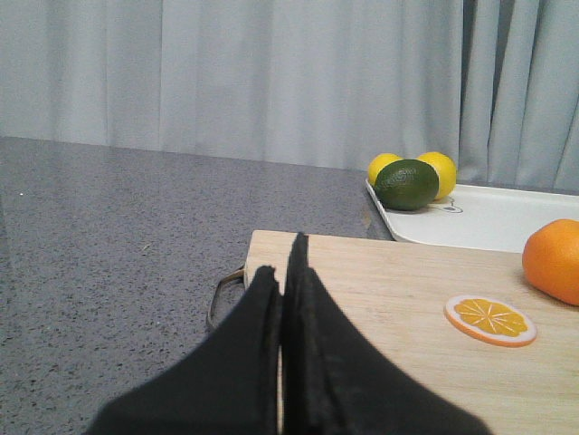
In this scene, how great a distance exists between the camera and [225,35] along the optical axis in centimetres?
70.8

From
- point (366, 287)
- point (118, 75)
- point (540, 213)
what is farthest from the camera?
point (118, 75)

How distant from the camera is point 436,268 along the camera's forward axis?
377 mm

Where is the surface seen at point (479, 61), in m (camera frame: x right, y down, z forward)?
(0.309, -0.222, 0.729)

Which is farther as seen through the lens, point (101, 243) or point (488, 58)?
point (488, 58)

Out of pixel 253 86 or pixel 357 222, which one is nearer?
pixel 357 222

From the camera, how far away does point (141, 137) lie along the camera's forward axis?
2.489 feet

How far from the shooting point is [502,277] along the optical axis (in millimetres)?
375

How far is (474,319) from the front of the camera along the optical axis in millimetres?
298

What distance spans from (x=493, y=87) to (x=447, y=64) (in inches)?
3.87

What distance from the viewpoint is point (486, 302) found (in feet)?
1.057

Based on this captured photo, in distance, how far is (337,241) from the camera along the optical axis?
1.357 ft

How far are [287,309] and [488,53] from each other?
74.0 cm

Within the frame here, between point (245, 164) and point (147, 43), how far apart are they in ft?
0.806

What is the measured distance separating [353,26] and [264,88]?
172 mm

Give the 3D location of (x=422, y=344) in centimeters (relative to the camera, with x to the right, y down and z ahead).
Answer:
(8.0, 8.9, 27.0)

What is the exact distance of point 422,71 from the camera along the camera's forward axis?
738 millimetres

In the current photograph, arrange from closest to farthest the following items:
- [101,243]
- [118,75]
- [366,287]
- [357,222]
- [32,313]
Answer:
[32,313] < [366,287] < [101,243] < [357,222] < [118,75]

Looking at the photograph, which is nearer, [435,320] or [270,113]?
[435,320]

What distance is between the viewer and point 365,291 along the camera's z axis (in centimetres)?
32.6

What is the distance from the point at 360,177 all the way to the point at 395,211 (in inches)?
7.13

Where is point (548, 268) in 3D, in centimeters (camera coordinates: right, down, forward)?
(19.4, 5.3, 33.6)

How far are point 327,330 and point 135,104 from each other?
0.728 meters
